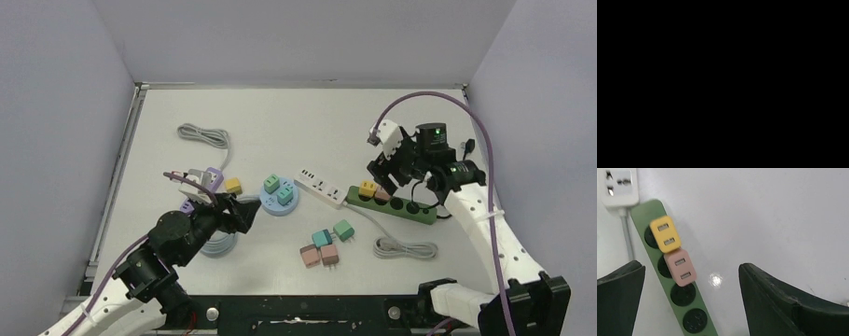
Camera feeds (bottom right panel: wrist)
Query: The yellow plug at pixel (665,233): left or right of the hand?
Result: left
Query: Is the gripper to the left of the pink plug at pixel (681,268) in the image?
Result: no
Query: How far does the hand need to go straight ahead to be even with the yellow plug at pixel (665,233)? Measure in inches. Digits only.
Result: 3.1
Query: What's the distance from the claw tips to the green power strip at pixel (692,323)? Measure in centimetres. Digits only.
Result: 18.2
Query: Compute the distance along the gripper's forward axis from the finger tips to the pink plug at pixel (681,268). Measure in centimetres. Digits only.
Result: 5.2
